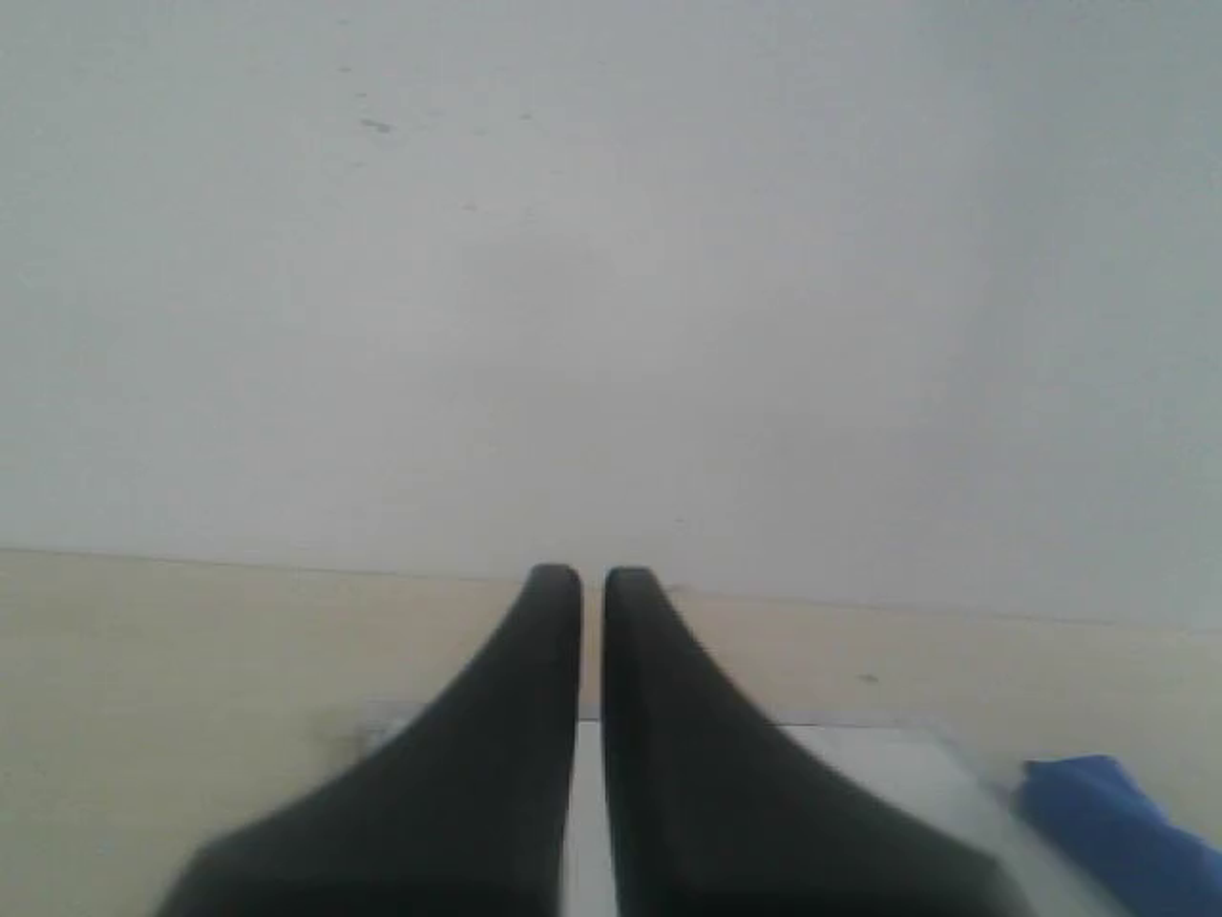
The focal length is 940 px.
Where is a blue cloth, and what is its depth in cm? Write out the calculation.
Position in the image: (1117, 841)
Edge pixels: (1092, 876), (1154, 804)
Size in the image = √((1154 - 1092)² + (876 - 804)²) = 95 px
Actual size ≈ 5.5 cm
Depth = focal length · actual size / size in the image = 940 · 5.5 / 95 = 54.4 cm
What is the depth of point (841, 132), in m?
0.665
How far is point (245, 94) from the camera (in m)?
0.573
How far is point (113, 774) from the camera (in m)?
0.468
